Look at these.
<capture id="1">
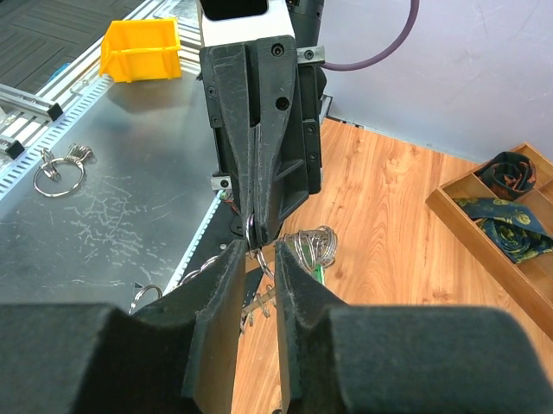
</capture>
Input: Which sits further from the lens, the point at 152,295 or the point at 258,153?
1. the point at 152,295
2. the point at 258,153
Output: 1
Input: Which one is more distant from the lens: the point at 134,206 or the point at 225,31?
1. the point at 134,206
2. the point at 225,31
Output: 1
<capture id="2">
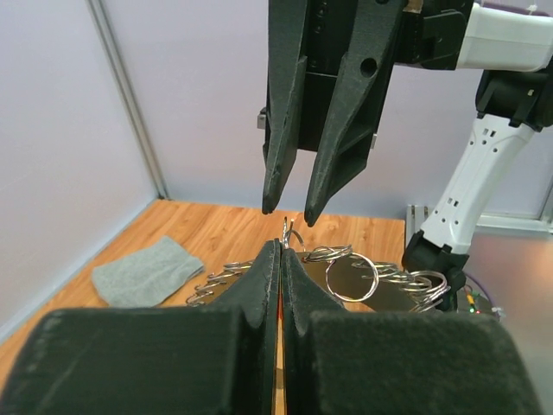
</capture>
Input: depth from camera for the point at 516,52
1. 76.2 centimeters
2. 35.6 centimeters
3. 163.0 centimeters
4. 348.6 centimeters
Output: 2
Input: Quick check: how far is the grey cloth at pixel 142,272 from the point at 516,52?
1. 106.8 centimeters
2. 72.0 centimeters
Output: 2
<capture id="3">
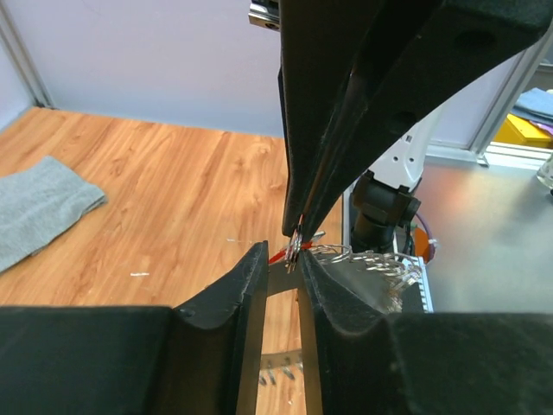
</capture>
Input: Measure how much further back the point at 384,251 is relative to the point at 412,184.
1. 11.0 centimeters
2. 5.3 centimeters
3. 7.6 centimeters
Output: 1
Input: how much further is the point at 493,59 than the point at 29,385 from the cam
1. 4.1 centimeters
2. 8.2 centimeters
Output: 1
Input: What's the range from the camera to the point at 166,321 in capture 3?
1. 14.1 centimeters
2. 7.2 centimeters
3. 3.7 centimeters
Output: 3
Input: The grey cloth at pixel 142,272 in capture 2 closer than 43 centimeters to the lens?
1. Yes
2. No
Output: 2
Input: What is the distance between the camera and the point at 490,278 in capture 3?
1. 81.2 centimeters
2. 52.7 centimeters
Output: 2
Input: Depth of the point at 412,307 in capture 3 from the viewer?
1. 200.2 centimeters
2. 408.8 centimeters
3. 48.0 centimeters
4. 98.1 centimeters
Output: 3
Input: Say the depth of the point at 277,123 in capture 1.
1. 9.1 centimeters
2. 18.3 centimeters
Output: 2
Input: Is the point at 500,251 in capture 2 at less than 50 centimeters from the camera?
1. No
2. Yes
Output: 1
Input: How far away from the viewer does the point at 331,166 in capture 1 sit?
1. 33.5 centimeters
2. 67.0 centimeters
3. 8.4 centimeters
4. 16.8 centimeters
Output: 2
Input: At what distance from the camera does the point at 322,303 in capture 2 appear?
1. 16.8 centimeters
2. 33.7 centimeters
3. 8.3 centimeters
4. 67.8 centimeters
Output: 3
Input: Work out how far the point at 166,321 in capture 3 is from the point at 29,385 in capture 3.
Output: 1.3 centimeters
